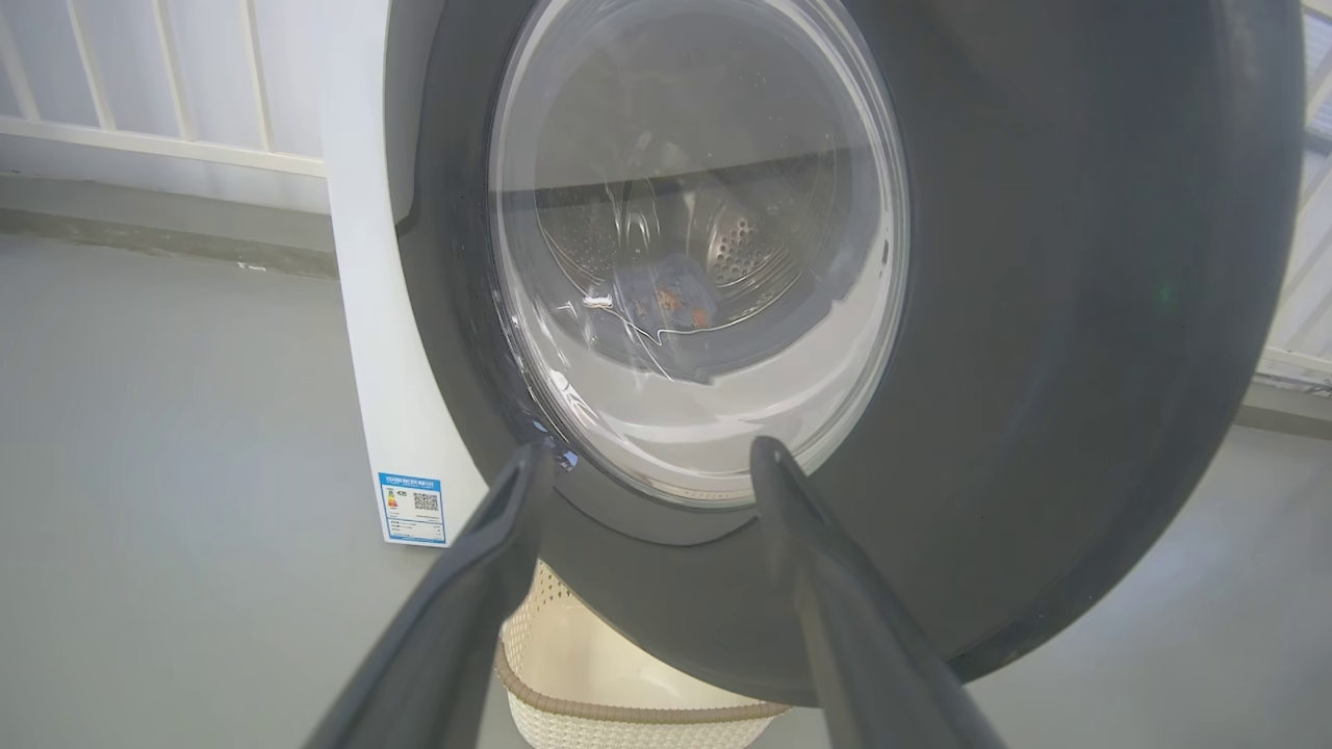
Operator: Compute the norm of the vector from the basket seen at 584,687 to the blue label seen at 414,509. I need it in cm.
Robot: 25.9
Operator: How wide is the blue label seen at 414,509 from the gripper's point of view in cm?
Robot: 6.8
Operator: What's the distance to the basket seen at 584,687 from the camera position in cm?
Robot: 50.7
Operator: In this picture, how far from the camera is the blue label seen at 414,509 in cm?
Robot: 55.5
